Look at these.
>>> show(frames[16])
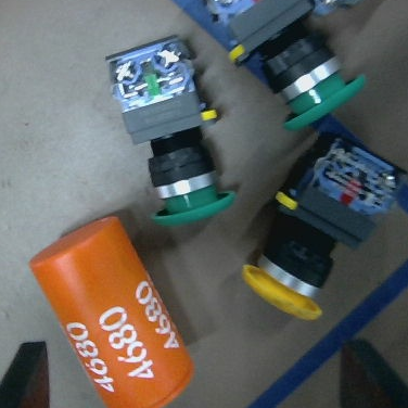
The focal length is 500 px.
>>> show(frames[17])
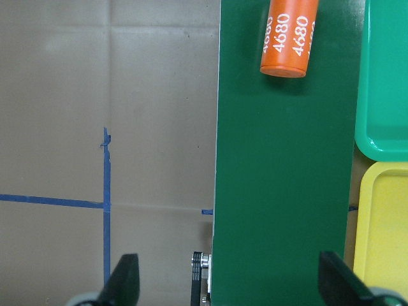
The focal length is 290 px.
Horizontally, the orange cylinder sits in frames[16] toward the left.
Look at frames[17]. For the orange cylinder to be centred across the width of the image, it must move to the left.
